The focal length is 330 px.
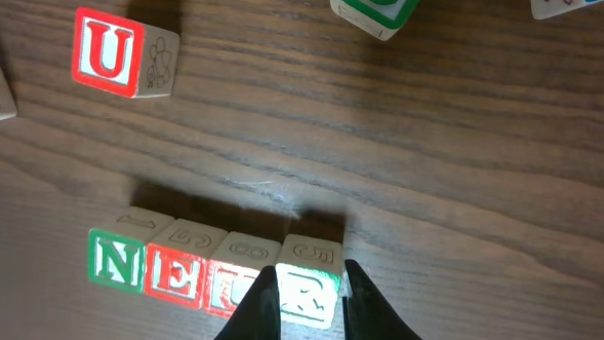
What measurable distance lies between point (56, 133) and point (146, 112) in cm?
5.6

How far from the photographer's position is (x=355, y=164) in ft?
0.536

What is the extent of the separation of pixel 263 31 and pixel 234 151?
0.195 feet

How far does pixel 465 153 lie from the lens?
155 mm

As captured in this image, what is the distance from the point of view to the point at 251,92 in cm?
16.1

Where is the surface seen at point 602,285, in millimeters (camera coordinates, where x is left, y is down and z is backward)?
(-147, 56, -162)

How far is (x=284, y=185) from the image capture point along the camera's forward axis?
171mm

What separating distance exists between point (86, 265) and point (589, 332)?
0.280 metres

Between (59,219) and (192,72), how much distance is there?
0.122 metres

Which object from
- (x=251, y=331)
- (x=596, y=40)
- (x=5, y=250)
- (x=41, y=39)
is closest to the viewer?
(x=251, y=331)

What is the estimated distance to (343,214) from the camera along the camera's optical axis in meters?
0.171

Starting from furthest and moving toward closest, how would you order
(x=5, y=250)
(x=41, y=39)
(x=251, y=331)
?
(x=5, y=250) → (x=41, y=39) → (x=251, y=331)

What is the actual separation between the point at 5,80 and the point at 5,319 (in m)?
0.159

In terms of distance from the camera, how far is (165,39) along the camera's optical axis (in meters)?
0.148

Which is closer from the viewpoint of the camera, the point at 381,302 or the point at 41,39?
the point at 381,302

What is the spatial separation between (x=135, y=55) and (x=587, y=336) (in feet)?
0.829

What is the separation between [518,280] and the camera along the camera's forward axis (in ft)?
0.548

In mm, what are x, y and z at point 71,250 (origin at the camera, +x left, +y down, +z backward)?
(140, 48, -199)

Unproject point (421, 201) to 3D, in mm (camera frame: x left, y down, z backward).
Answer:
(-59, 16, -163)

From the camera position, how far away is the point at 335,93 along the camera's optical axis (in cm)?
15.6

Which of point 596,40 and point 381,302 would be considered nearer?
point 381,302

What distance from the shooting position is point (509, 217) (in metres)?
0.160
